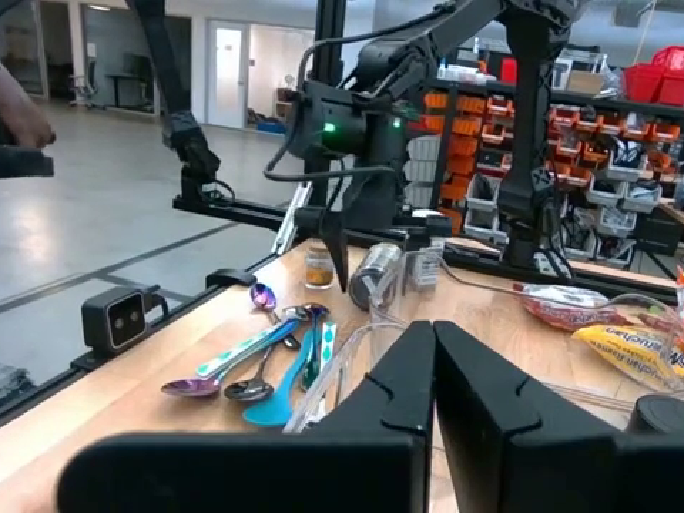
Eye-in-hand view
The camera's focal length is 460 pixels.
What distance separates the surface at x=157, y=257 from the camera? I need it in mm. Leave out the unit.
2788
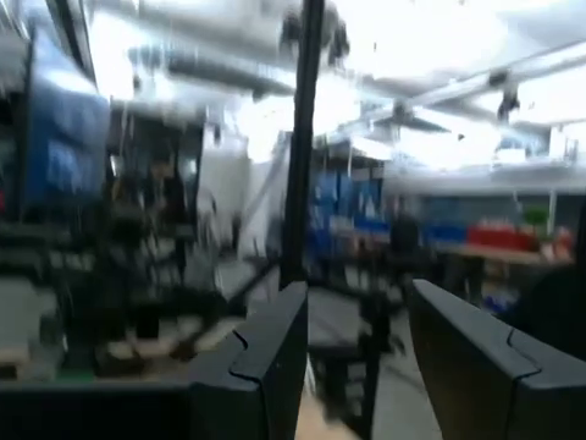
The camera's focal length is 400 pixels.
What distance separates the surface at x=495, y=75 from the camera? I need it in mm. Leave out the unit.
3626
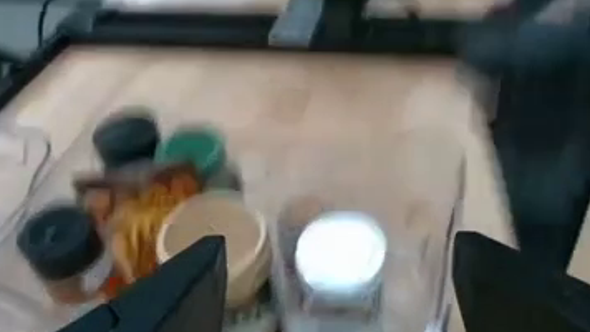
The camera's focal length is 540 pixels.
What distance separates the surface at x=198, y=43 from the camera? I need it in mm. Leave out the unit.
634
